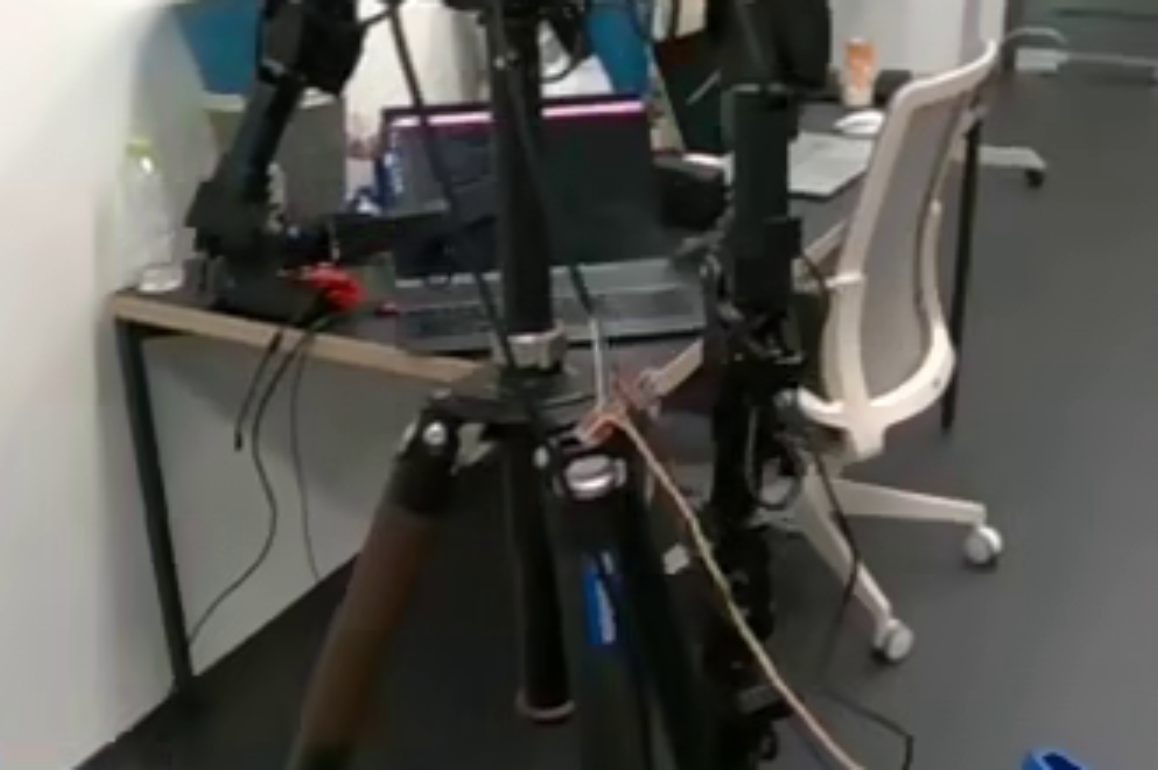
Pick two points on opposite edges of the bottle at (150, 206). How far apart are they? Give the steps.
True size ~ 20.0 cm
Edges: (150, 145), (150, 292)
Size in the image = 292 - 145 = 147 px
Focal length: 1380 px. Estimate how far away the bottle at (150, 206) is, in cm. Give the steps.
Depth = focal length * true size / size in the image = 1380 * 20.0 / 147 = 187.8 cm
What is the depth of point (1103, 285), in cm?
369.1
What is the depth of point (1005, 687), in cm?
212.1
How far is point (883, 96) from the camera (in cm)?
278.8
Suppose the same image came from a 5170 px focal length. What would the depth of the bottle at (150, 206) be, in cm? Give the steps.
Depth = focal length * true size / size in the image = 5170 * 20.0 / 147 = 703.4 cm
